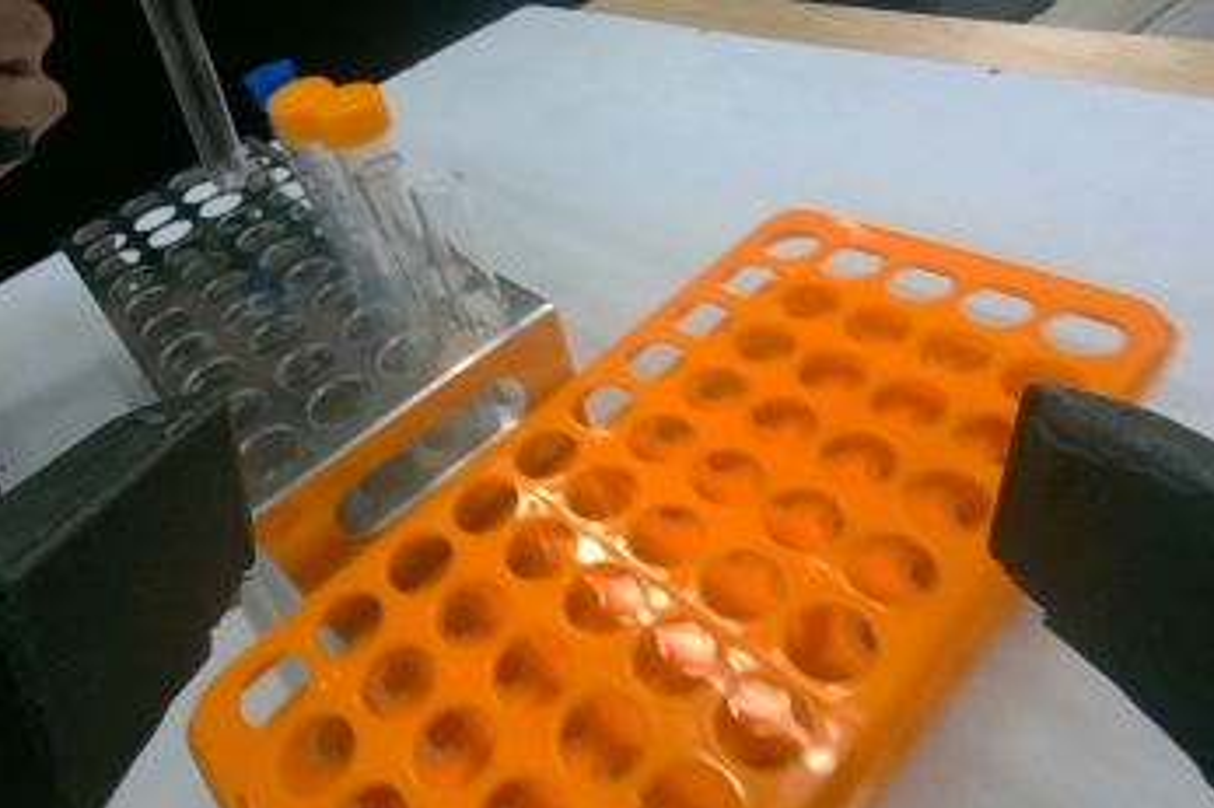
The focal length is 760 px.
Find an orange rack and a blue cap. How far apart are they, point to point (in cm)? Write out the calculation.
Orange rack: at (645, 641), depth ≈ 16.5 cm
Blue cap: at (274, 75), depth ≈ 24.5 cm
Gap across the image ≈ 19.5 cm
Depth gap = 24.5 - 16.5 = 8.0 cm
Total distance = √(gap across the image² + depth gap²) = √(19.5² + 8.0²) = 21.1 cm
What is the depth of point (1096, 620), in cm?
7.3
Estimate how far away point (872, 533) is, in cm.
16.9
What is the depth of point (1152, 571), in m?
0.067
